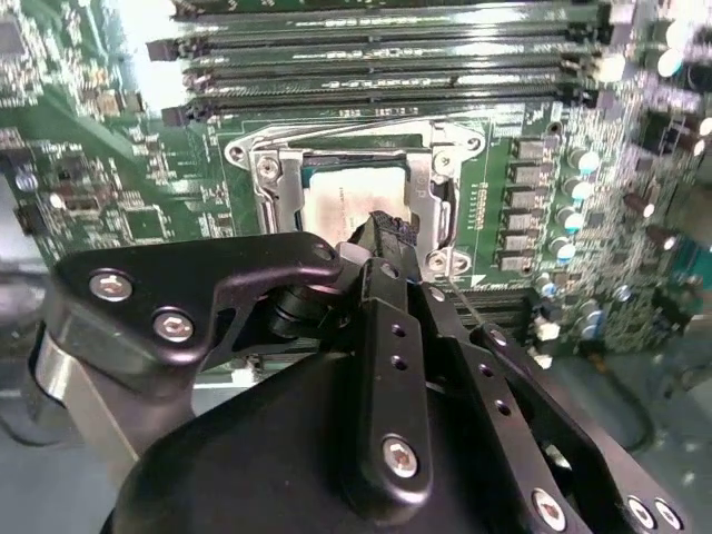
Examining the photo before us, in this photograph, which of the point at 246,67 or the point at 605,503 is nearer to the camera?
the point at 605,503

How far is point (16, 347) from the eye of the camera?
0.793ft

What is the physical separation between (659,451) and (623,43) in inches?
6.53

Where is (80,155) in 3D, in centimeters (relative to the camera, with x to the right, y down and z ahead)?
(-10.9, -4.4, 17.4)

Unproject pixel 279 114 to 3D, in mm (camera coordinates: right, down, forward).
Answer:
(-28, -57, 167)

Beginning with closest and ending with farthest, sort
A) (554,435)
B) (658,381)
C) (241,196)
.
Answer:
1. (554,435)
2. (241,196)
3. (658,381)

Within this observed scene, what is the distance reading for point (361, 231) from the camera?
15.8cm

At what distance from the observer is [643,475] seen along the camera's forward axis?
8.7 cm

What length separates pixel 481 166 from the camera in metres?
0.180

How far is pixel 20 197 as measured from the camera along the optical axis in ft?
0.598

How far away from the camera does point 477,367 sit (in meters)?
0.094

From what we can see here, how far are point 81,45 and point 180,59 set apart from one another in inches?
1.49

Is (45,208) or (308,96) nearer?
(308,96)

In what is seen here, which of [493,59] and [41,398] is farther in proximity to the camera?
[493,59]

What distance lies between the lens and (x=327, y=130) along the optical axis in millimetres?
170

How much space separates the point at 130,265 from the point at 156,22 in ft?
0.384

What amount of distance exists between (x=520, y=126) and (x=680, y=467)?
15.6cm

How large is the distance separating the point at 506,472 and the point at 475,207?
137mm

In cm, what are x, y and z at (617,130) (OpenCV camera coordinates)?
(10.5, -5.4, 17.4)

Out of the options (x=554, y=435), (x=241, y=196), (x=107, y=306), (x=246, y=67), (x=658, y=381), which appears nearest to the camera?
(x=107, y=306)

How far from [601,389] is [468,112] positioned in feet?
0.502

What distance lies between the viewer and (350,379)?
0.264 ft

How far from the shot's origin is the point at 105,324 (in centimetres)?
6.3
